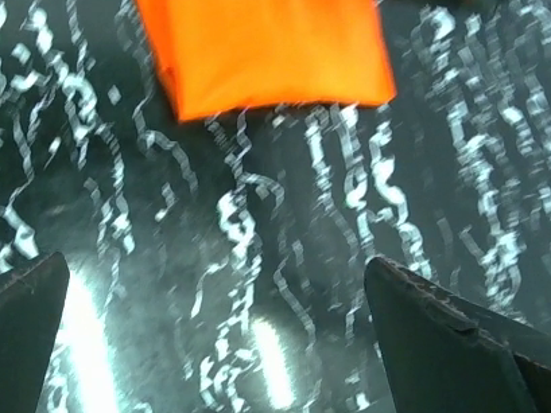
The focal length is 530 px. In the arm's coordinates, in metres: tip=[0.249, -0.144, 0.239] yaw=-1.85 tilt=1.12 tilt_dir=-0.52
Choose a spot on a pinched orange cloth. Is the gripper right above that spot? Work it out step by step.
Pinched orange cloth: at (252, 19)
Going straight down, the gripper lands at: (64, 287)
Error right in the picture ≈ 0.125 m
Error up in the picture ≈ 0.214 m
Picture right, in the arm's axes = (cos(yaw), sin(yaw)) = (cos(-1.85), sin(-1.85)) = (-0.276, -0.961)
Picture up, in the arm's axes = (-sin(yaw), cos(yaw)) = (0.961, -0.276)
Move = error right * picture right + error up * picture up = 0.125 * (-0.276, -0.961) + 0.214 * (0.961, -0.276) = (0.171, -0.179) m
New position = tip + move = (0.249, -0.144) + (0.171, -0.179) = (0.420, -0.323) m
Distance to move = sqrt(0.171^2 + (-0.179)^2) = 0.248 m
Lined up (within 0.02 m)? 0.248 >= 0.02, so no
